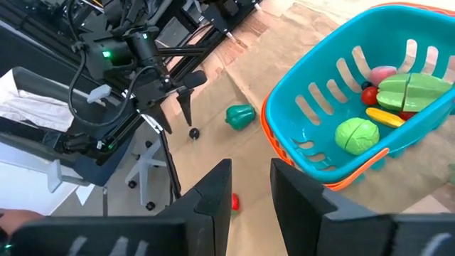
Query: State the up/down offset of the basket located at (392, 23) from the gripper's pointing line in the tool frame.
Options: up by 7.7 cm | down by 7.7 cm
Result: up by 7.7 cm
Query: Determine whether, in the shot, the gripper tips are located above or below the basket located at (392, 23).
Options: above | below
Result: below
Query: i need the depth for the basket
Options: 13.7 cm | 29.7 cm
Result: 29.7 cm
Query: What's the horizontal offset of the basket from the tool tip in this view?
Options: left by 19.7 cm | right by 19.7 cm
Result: right by 19.7 cm
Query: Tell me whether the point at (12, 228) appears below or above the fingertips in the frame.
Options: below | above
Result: below
